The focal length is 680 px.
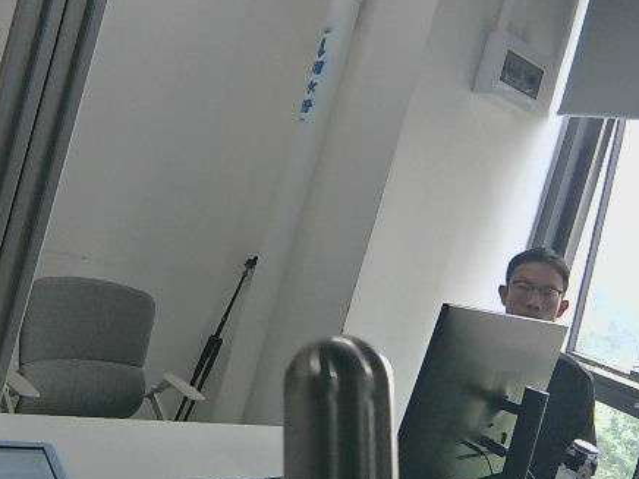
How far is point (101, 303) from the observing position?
2.127m

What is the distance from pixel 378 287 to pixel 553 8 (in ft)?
4.537

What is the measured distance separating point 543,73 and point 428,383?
83.10 inches

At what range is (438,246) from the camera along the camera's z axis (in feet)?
8.940

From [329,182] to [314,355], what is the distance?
2.553m

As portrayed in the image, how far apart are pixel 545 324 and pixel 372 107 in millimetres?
1404

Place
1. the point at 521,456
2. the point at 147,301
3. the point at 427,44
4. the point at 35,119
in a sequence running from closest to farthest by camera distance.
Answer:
the point at 35,119 < the point at 521,456 < the point at 147,301 < the point at 427,44

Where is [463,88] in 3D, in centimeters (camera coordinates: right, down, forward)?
(55.0, -57.6, 262.0)

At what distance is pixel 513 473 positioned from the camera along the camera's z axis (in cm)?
122.3

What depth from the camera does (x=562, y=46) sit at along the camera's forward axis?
2918 millimetres

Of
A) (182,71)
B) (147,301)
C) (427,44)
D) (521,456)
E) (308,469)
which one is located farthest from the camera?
(182,71)

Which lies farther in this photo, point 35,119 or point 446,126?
point 446,126

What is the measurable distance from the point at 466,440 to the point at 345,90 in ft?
5.760

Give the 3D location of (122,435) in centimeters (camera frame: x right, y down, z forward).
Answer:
(-38.8, 38.6, 133.1)

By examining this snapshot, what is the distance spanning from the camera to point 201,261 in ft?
9.614

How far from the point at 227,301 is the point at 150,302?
807 mm

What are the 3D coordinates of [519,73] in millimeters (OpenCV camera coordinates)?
(789, -655, 2723)

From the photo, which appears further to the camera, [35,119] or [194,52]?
[194,52]

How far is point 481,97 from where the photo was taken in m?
2.694

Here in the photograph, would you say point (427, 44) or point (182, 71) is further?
point (182, 71)

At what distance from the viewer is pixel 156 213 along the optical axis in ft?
9.061

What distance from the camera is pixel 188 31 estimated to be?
105.99 inches

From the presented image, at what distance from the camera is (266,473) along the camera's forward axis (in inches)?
53.54
